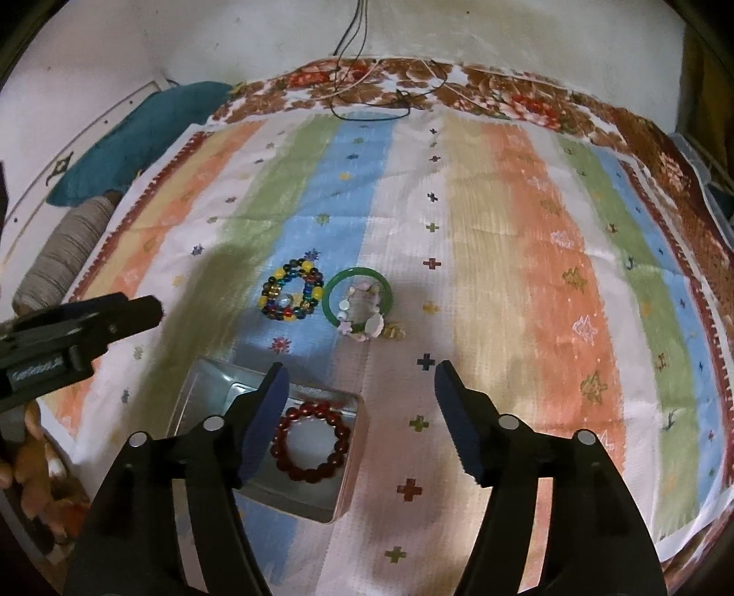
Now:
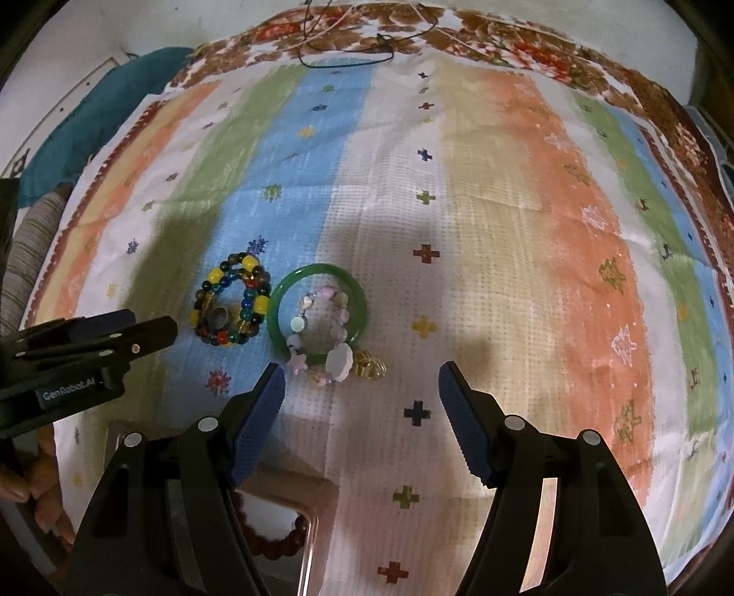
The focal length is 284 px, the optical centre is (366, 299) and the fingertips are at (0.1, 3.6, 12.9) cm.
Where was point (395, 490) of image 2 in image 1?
[411, 418]
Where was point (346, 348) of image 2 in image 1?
[379, 316]
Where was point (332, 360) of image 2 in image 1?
[369, 325]
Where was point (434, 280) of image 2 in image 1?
[437, 279]
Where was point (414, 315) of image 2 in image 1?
[424, 300]
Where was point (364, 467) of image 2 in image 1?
[389, 400]
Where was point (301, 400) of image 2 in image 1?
[346, 351]
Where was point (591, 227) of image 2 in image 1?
[557, 246]
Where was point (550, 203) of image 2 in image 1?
[524, 230]
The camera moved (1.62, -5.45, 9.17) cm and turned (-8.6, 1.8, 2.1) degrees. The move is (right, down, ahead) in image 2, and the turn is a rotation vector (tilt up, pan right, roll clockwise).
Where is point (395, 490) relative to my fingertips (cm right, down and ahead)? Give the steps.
Match in image 1: (411, 418)
Lens distortion: too large to triangulate
Depth ≈ 14.6 cm
Right of the camera ≈ 1.8 cm
Down from the camera ≈ 11.8 cm
Offset = (right, down, depth) − fingertips = (1.8, 11.8, 14.6) − (0.1, 3.6, 12.9) = (1.7, 8.2, 1.7) cm
If I closed now, would that point be between the fingertips? no
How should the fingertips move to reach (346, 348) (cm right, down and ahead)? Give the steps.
Match in image 1: (379, 316)
Lens distortion: small
With the camera's turn undone = (379, 316) rotated by (8.6, -1.8, -2.1) degrees = (370, 273)
Shift in y = 273 − 348 = -75 px
Pixels from centre = 273 − 299 = -26 px
Depth = (focal length × move down − pixels from centre × move ahead) / shift = (284 × (-5.45) − (-26) × 9.17) / (-75) = (-1547.8 − (-238.42)) / (-75) = -1309.38 / (-75) = 17.5 cm
Right of the camera = (x − centre x) × depth / focal length = (346 − 366) × 17.5 / 284 = -1.2 cm
Down from the camera = (y − centre y) × depth / focal length = (348 − 299) × 17.5 / 284 = 3.0 cm
Offset = (right, down, depth) − fingertips = (-1.2, 3.0, 17.5) − (0.1, 3.6, 12.9) = (-1.3, -0.6, 4.6) cm
If I closed now, would that point be between the fingertips? no
